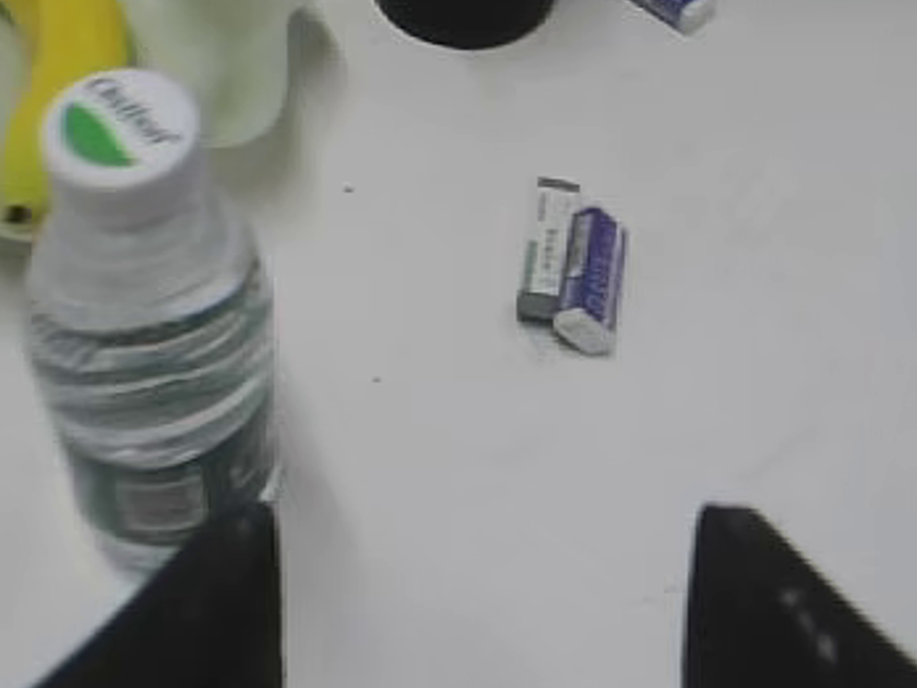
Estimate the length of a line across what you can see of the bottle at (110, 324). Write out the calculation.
Physical size: about 5.4 cm
Edge pixels: (29, 353), (261, 273)
Apparent size = sqrt((261 - 29)^2 + (353 - 273)^2) = 245 px
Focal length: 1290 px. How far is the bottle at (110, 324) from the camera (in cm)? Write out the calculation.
Depth = focal length * physical size / apparent size = 1290 * 5.4 / 245 = 28.4 cm
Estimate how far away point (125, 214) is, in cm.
25.9
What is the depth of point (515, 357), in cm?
43.1
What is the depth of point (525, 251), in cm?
45.6
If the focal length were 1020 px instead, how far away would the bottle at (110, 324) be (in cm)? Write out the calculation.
Depth = focal length * physical size / apparent size = 1020 * 5.4 / 245 = 22.5 cm
